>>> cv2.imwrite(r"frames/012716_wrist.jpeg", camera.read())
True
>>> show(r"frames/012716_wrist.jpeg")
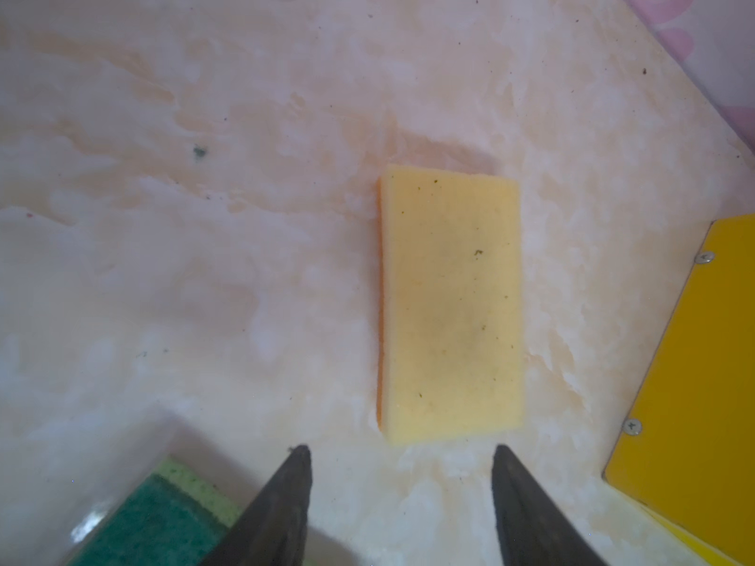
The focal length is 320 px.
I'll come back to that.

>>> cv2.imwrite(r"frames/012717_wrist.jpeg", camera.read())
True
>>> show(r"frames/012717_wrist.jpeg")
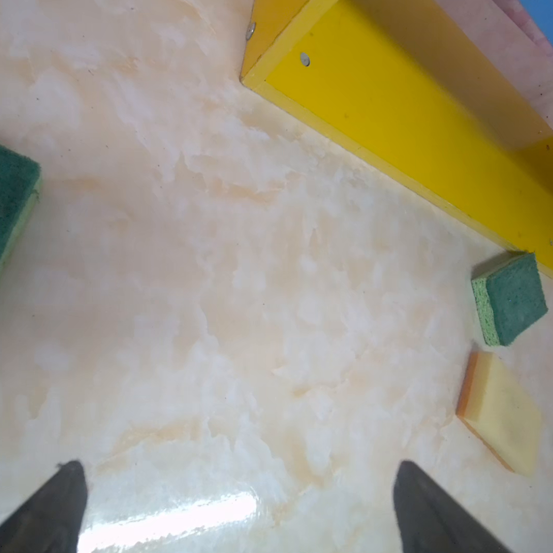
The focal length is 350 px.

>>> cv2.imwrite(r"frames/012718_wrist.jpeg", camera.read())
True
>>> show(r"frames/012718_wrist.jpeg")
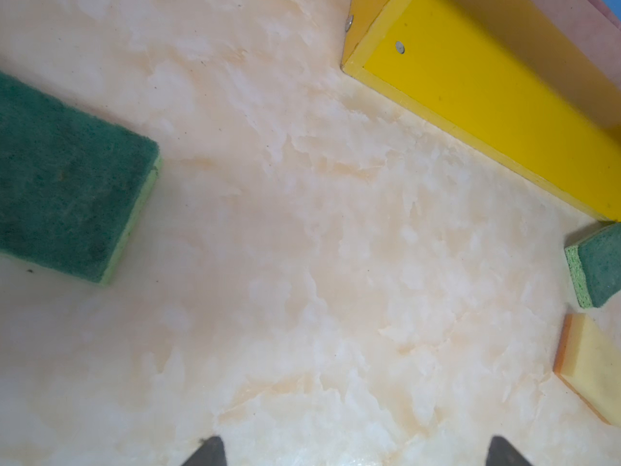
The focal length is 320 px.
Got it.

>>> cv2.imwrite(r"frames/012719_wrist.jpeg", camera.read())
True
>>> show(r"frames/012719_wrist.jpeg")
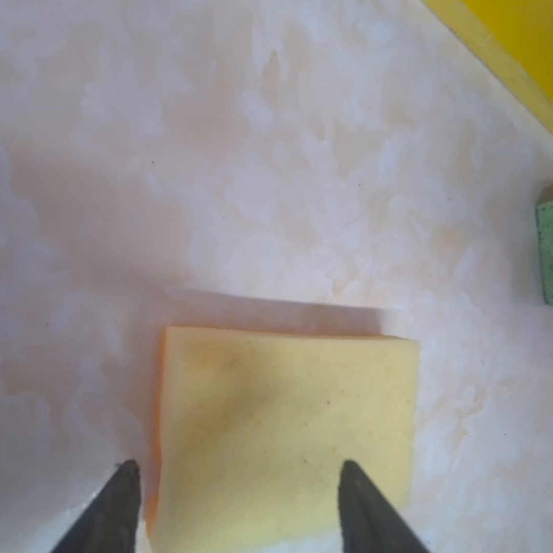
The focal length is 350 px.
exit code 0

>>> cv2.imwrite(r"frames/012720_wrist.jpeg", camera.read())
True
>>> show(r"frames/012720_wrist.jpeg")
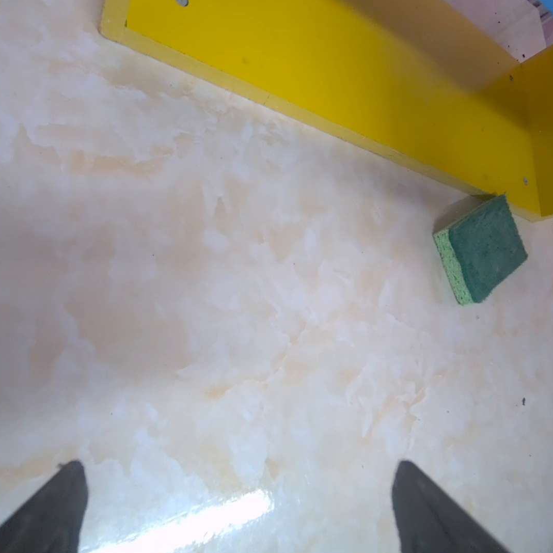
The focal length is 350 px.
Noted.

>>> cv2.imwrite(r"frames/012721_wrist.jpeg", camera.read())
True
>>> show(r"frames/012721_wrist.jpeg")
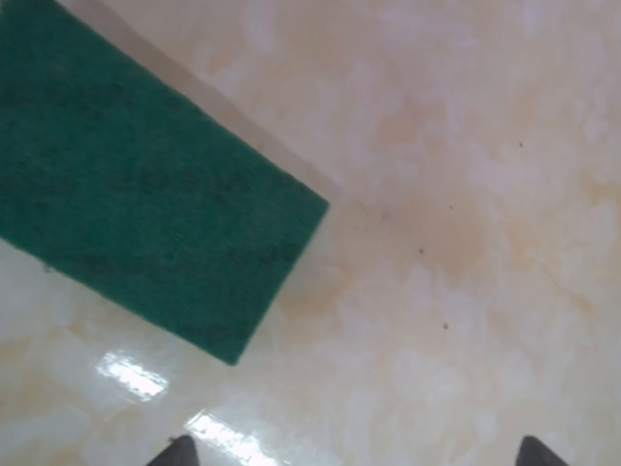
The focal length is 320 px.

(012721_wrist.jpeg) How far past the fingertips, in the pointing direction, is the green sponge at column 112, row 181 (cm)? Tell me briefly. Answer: Approximately 5.1 cm.
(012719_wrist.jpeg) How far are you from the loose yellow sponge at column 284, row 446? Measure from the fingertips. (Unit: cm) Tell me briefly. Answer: 3.4 cm, roughly.
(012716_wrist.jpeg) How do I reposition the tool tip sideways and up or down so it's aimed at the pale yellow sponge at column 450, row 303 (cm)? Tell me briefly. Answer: About 2.5 cm to the right and 1.5 cm up.
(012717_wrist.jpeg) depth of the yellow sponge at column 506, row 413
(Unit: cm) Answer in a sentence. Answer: It's about 33.9 cm away.
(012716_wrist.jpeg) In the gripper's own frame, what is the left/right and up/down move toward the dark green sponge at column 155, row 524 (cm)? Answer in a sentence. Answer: Move 8.2 cm to the left and 2.8 cm down to align with the dark green sponge at column 155, row 524.
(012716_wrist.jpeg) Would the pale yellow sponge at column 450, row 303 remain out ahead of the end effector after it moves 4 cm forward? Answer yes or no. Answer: Yes
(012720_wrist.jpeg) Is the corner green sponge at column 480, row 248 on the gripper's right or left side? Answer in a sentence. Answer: I'd say right.
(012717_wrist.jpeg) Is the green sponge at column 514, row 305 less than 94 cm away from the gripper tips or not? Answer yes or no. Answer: Yes
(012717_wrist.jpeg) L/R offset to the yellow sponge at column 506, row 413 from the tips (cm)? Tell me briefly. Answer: Estimate: 26.6 cm to the right.
